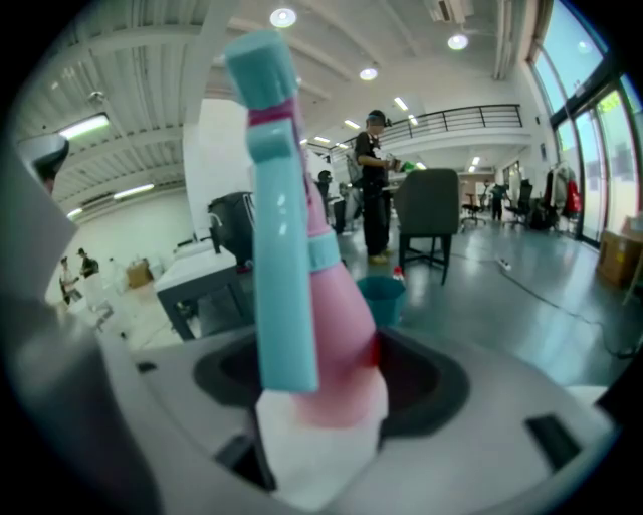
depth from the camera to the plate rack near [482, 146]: not visible
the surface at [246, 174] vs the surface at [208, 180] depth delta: 0.83m
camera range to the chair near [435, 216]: 0.77m
